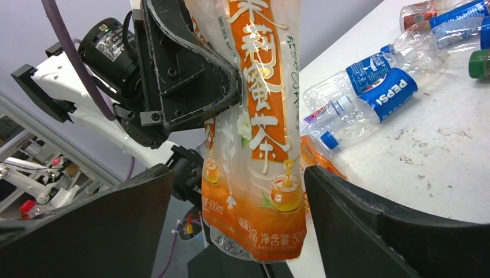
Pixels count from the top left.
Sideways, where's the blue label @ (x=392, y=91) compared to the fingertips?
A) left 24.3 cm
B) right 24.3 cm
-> B)
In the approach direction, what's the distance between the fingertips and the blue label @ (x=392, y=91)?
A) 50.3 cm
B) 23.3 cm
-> B)
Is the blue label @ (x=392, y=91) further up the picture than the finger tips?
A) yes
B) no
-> A)
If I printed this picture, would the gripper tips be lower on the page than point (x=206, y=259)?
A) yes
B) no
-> B)
